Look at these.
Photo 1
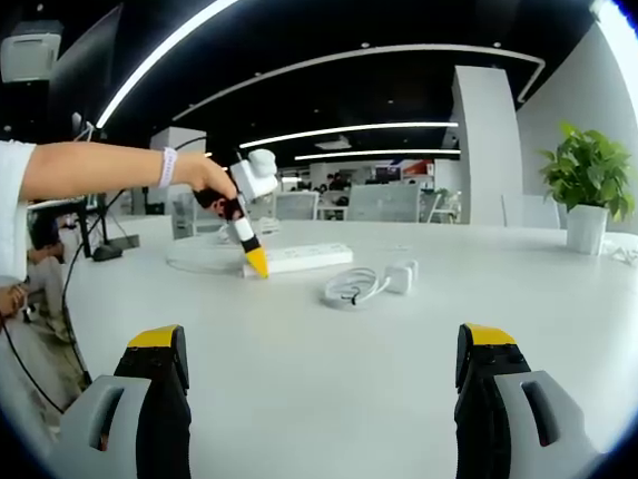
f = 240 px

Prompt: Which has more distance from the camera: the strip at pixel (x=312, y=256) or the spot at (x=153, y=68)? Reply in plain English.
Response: The spot at (x=153, y=68) is farther.

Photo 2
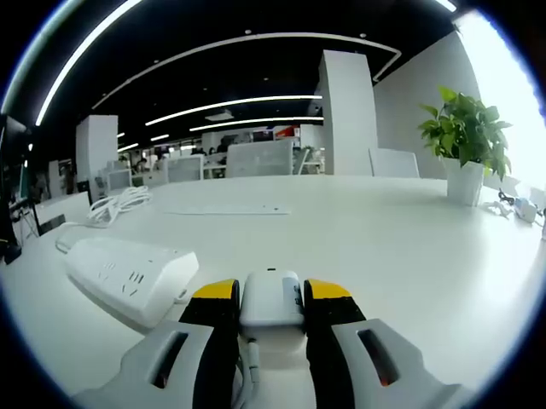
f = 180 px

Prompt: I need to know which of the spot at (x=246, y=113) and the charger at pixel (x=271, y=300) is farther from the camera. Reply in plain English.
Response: That would be the spot at (x=246, y=113).

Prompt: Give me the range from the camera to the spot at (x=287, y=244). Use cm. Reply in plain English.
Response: Maybe 22.1 cm.

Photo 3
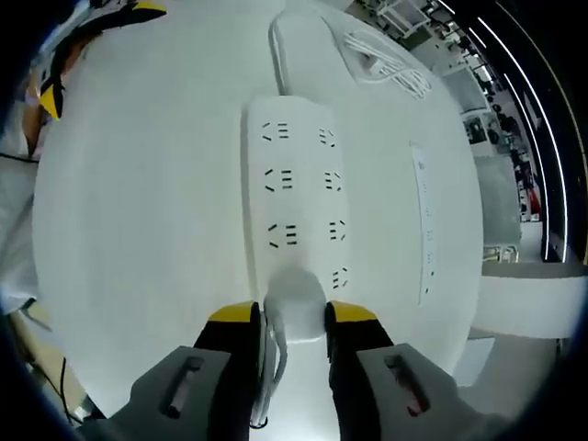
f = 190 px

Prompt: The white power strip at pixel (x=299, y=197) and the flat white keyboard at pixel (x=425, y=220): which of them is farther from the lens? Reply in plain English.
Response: That's the flat white keyboard.

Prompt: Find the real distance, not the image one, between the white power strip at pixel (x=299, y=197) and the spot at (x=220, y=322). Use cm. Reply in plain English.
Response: 10.7 cm or so.

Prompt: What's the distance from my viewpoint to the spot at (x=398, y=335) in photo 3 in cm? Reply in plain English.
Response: I'd estimate 24.6 cm.

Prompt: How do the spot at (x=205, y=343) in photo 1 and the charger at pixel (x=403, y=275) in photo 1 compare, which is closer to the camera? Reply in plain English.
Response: Closer: the spot at (x=205, y=343) in photo 1

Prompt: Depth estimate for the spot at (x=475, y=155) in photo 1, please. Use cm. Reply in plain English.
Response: It's 203.8 cm away.

